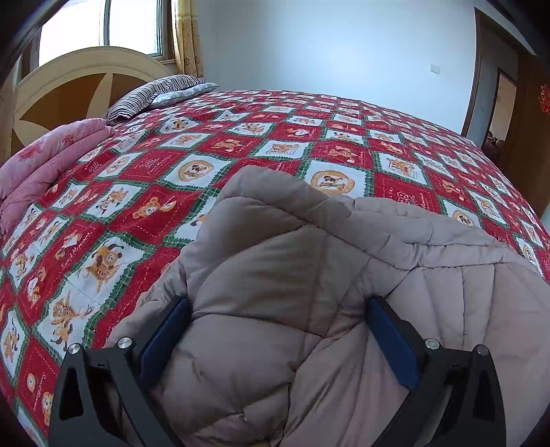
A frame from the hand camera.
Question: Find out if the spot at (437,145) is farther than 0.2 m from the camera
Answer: yep

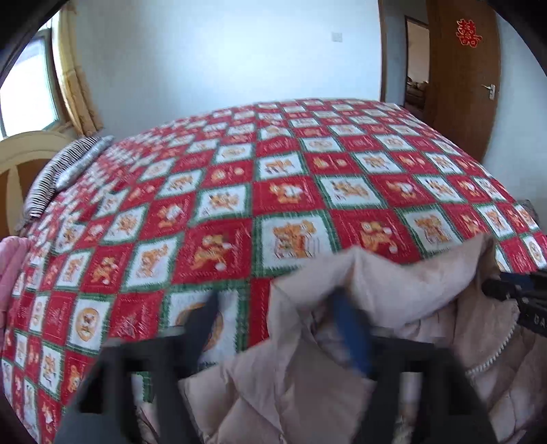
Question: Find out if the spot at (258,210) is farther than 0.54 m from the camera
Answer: nope

